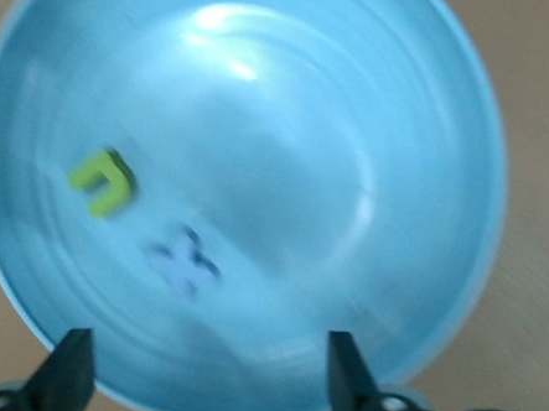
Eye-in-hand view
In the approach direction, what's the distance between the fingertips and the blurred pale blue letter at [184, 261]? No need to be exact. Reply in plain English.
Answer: About 4 centimeters along the axis.
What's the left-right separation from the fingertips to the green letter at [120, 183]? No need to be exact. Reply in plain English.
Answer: About 4 centimeters to the left.
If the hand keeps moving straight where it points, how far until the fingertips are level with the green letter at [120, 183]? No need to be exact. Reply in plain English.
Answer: Roughly 4 centimeters ahead of the tips.
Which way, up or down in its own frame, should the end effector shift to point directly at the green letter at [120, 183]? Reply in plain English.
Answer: Shift up.
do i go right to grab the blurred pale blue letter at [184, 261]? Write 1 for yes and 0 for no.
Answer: 0
